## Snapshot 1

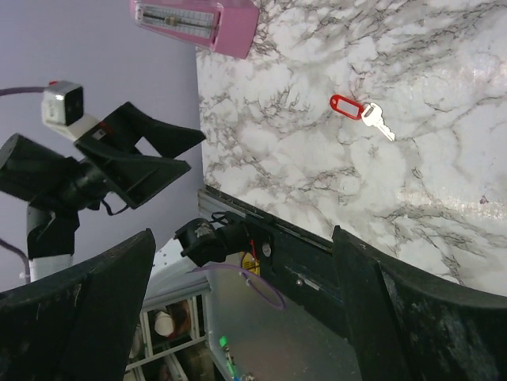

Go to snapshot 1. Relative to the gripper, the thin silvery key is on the right.
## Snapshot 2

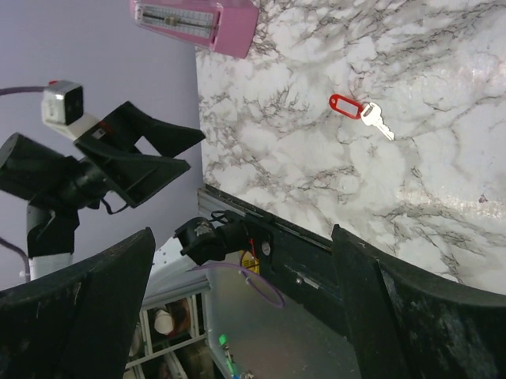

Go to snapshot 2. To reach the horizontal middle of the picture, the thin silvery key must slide left.
